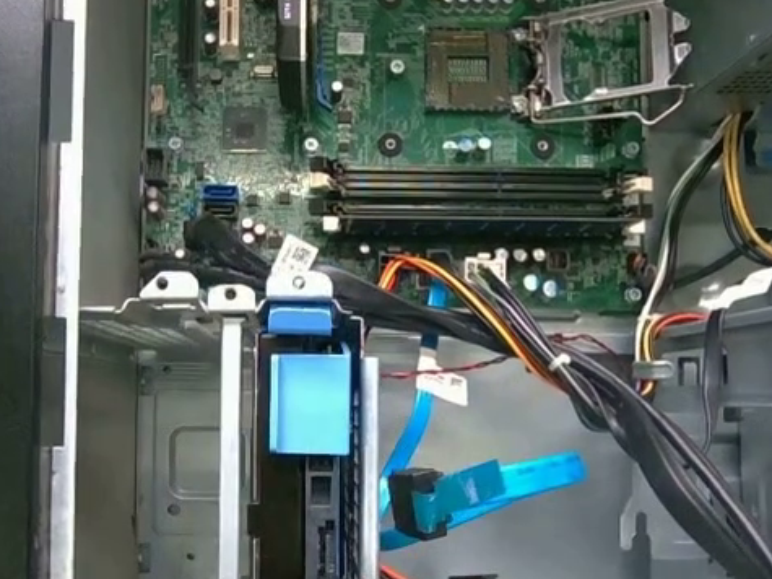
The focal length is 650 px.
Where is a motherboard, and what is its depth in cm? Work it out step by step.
Pixel: (338, 109)
Opposite edges: (148, 141), (642, 141)
Size in the image = 642 - 148 = 494 px
Real size: about 24.2 cm
Depth = focal length * real size / size in the image = 650 * 24.2 / 494 = 31.8 cm
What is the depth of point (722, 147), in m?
0.30
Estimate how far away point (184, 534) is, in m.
0.32
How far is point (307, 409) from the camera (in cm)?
16.9
